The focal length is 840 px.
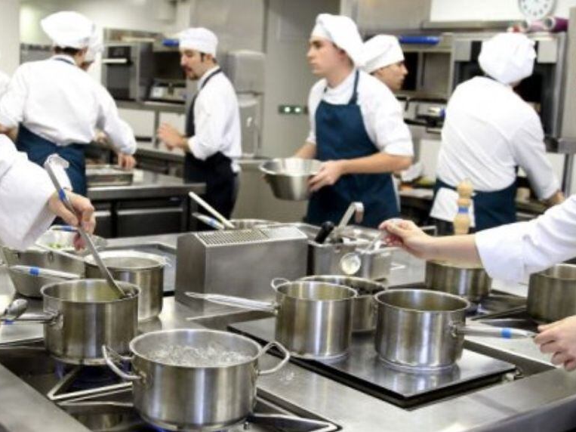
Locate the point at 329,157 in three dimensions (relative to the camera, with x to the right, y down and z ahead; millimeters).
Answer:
(156, -220, 3149)

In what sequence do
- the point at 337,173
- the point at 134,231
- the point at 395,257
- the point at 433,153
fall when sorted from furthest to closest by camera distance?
the point at 433,153
the point at 134,231
the point at 337,173
the point at 395,257

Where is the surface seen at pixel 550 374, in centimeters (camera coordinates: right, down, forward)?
(46, 28, 146)

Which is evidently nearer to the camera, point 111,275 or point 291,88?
point 111,275

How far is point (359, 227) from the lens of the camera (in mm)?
2524

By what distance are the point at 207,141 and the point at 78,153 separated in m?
1.07

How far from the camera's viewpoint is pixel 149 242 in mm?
2365

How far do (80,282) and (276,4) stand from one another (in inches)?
196

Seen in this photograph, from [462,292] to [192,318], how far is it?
2.11 feet

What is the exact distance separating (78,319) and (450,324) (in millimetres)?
608

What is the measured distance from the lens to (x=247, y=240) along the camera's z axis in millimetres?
1817

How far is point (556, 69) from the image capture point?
3.74 m

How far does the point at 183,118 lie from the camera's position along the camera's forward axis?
6402 millimetres

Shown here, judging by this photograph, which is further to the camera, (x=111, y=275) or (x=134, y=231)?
(x=134, y=231)

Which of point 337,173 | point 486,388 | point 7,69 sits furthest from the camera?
point 7,69

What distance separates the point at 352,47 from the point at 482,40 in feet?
3.77

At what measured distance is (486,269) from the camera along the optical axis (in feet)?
5.43

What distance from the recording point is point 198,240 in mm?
1749

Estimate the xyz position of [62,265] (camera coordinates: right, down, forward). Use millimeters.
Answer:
(-485, 106, 1803)

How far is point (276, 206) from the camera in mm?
5687

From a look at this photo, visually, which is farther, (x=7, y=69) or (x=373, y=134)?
(x=7, y=69)

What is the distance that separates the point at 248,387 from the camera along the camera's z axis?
1146 millimetres

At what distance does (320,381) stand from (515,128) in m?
1.94
